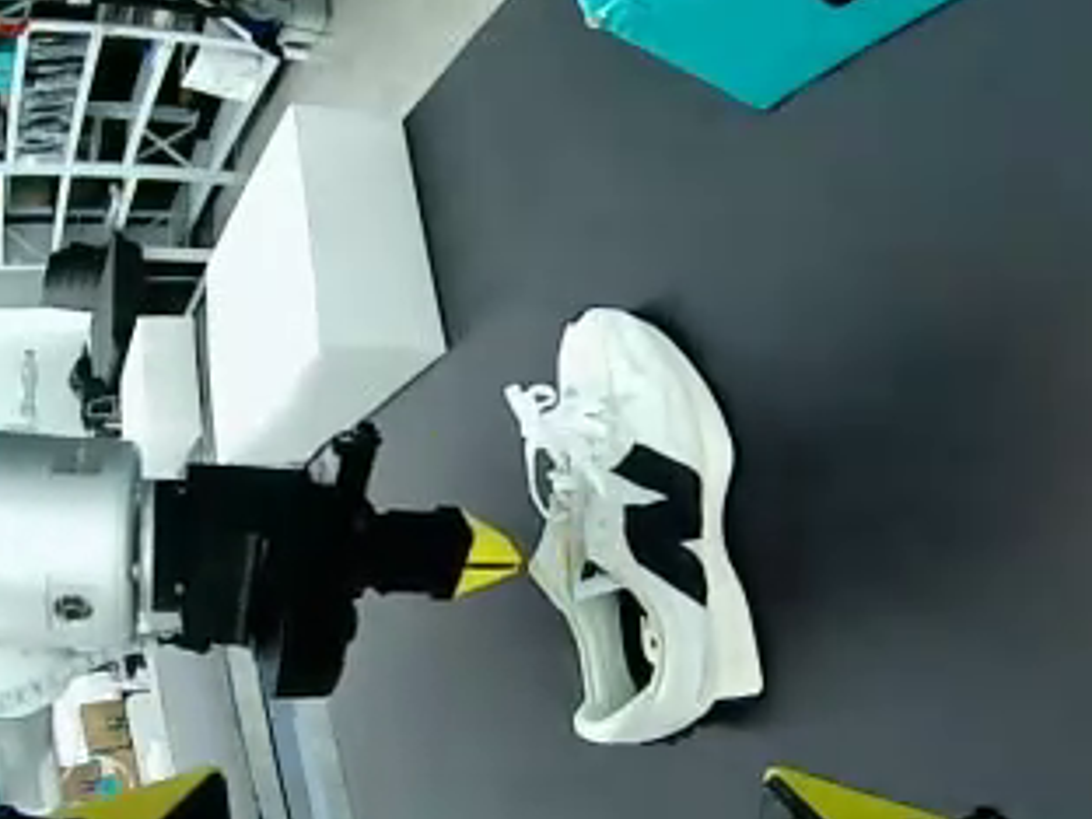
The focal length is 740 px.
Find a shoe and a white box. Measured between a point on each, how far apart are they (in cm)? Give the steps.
Shoe: at (628, 449), depth ≈ 45.4 cm
White box: at (323, 320), depth ≈ 64.7 cm
Gap across the image ≈ 27.8 cm
Depth gap = 64.7 − 45.4 = 19.3 cm
Total distance = √(gap across the image² + depth gap²) = √(27.8² + 19.3²) = 33.8 cm
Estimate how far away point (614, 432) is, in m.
0.458
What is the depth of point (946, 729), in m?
0.347
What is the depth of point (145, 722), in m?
4.051
